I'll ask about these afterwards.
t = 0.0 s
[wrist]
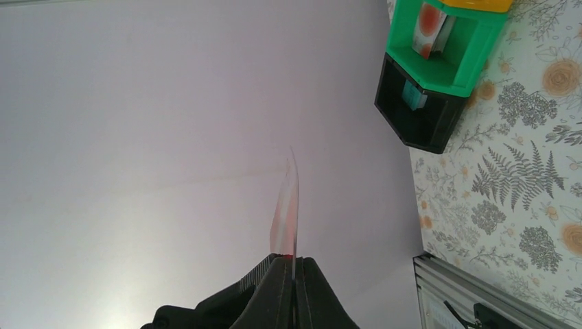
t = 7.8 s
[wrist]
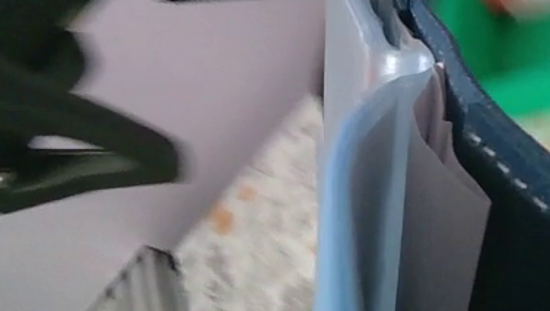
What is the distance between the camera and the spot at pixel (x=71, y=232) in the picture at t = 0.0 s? 62.3 cm
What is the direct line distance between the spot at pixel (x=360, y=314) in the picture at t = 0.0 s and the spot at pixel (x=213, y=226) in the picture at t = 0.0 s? 42.2 cm
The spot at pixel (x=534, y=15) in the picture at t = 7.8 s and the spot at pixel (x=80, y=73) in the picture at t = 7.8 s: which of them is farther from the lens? The spot at pixel (x=534, y=15) in the picture at t = 7.8 s
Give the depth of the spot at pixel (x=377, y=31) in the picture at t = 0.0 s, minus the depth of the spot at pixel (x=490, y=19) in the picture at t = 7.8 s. 23.0 cm
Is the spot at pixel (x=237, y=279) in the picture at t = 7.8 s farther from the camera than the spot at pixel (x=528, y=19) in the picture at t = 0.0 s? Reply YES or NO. YES
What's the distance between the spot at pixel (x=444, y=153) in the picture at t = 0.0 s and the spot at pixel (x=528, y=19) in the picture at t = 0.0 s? 25.7 cm
